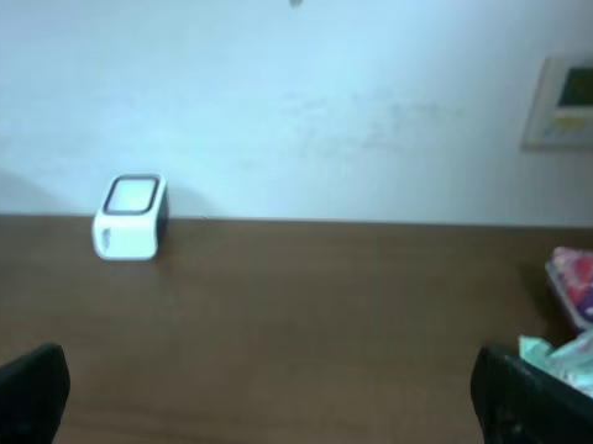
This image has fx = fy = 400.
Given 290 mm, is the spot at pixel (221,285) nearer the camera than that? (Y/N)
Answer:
N
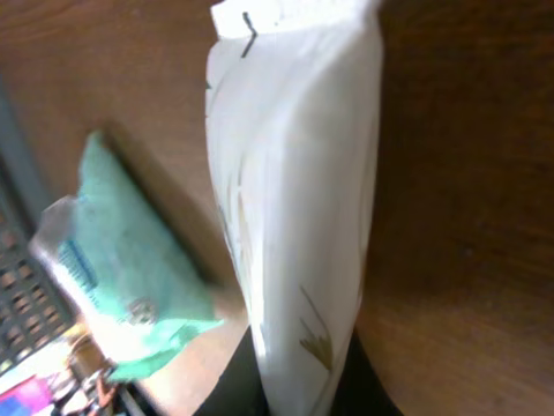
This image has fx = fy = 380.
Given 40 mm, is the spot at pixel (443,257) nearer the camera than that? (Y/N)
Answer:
N
